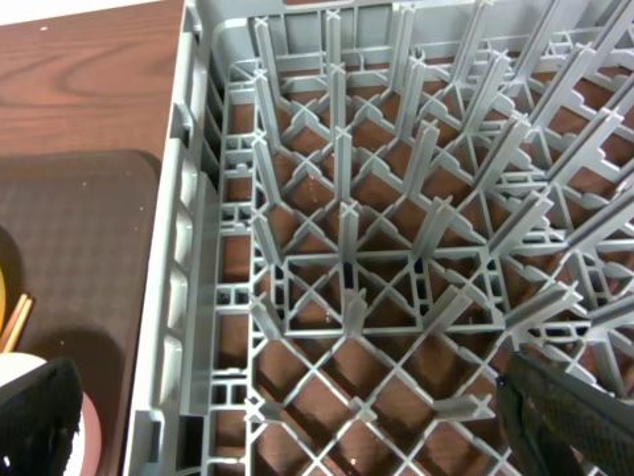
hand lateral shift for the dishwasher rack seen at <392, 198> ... right: 8.5 centimetres
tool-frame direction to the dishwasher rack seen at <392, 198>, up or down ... down
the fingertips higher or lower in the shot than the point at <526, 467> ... higher
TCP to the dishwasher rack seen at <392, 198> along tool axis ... 24.8 centimetres
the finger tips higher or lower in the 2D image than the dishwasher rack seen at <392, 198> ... lower
